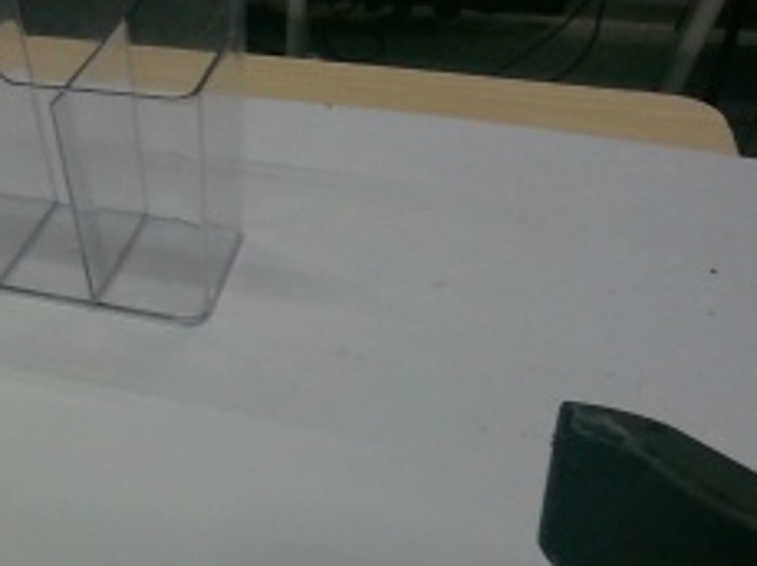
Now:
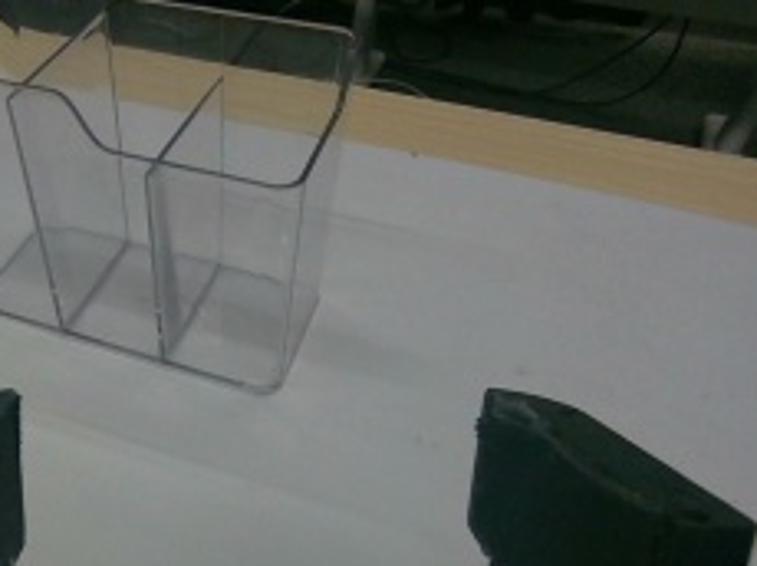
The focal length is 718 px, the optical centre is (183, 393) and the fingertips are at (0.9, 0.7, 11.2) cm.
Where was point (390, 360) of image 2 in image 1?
[314, 286]
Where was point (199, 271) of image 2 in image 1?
[125, 222]
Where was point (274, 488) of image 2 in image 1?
[207, 407]
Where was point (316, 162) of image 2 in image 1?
[213, 73]
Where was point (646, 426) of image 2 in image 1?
[559, 321]
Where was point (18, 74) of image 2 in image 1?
out of view
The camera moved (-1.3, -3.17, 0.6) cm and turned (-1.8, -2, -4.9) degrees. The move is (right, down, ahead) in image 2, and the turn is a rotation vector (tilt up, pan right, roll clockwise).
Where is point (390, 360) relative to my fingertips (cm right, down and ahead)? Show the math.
In image 1: (314, 286)
Lens distortion: small
Corrected for the turn = (314, 286) rotated by (1.8, 2, 4.9) degrees = (351, 275)
Disparity in y = 275 - 360 = -85 px
Pixels from centre = 275 - 393 = -118 px
Depth = (focal length * move down - pixels from centre * move ahead) / disparity = (718 * (-3.17) - (-118) * 0.6) / (-85) = (-2276.06 - (-70.8)) / (-85) = -2205.26 / (-85) = 25.9 cm
Right of the camera = (x - centre x) * depth / focal length = (390 - 183) * 25.9 / 718 = 7.5 cm
Down from the camera = (y - centre y) * depth / focal length = (360 - 393) * 25.9 / 718 = -1.2 cm
From the fingertips = (right, down, depth) - fingertips = (7.5, -1.2, 25.9) - (0.9, 0.7, 11.2) = (6.6, -1.9, 14.7) cm
Would the fingertips close on that exact spot? no
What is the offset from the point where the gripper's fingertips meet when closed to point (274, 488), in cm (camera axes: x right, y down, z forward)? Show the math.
In image 1: (207, 407)
Lens distortion: small
Corrected for the turn = (207, 407) rotated by (1.8, 2, 4.9) degrees = (232, 388)
Disparity in y = 388 - 488 = -100 px
Pixels from centre = 388 - 393 = -5 px
Depth = (focal length * move down - pixels from centre * move ahead) / disparity = (718 * (-3.17) - (-5) * 0.6) / (-100) = (-2276.06 - (-3)) / (-100) = -2273.06 / (-100) = 22.7 cm
Right of the camera = (x - centre x) * depth / focal length = (274 - 183) * 22.7 / 718 = 2.9 cm
Down from the camera = (y - centre y) * depth / focal length = (488 - 393) * 22.7 / 718 = 3.0 cm
From the fingertips = (right, down, depth) - fingertips = (2.9, 3.0, 22.7) - (0.9, 0.7, 11.2) = (2.0, 2.3, 11.5) cm
Would the fingertips close on that exact spot? no
